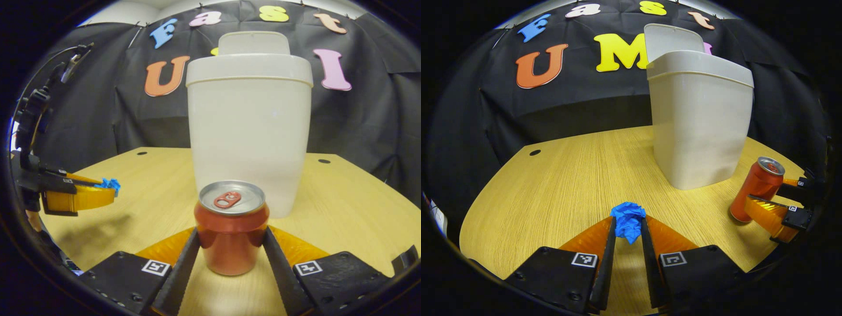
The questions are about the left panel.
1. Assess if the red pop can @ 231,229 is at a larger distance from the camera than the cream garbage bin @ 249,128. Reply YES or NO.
NO
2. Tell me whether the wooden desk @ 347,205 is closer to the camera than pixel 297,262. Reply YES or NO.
NO
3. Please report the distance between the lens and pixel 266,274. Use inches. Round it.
The depth is 5 inches.
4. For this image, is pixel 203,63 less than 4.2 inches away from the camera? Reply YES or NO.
NO
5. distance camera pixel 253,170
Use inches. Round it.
Somewhere near 9 inches.
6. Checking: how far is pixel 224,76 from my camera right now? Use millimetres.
It's about 191 millimetres away.
